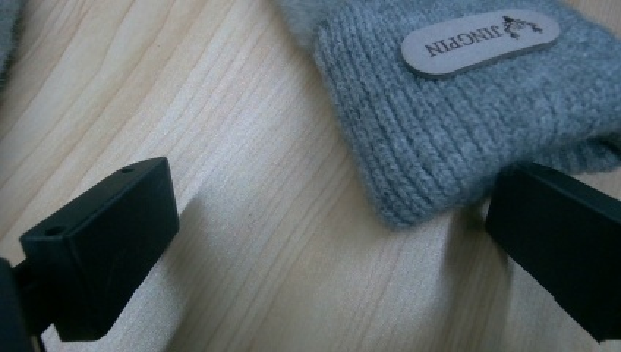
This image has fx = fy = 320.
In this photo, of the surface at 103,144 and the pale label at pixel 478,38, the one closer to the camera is the pale label at pixel 478,38.
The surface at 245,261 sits 9.2 centimetres from the camera.
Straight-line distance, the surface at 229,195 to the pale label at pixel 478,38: 8.1 centimetres.
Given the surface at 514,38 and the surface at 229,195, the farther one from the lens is the surface at 229,195.
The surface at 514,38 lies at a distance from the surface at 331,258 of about 7.5 centimetres.
